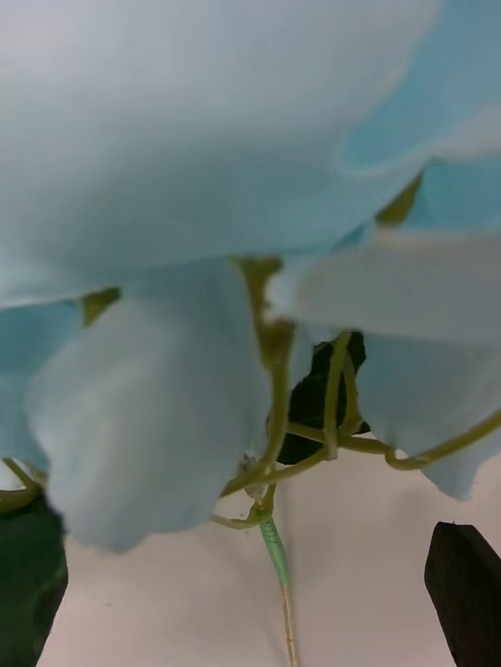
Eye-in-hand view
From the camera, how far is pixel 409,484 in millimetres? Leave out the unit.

134

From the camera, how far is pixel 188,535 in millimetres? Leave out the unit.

128

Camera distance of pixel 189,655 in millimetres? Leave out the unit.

143

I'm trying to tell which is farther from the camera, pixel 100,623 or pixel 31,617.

pixel 100,623

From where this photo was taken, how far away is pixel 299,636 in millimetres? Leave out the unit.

148

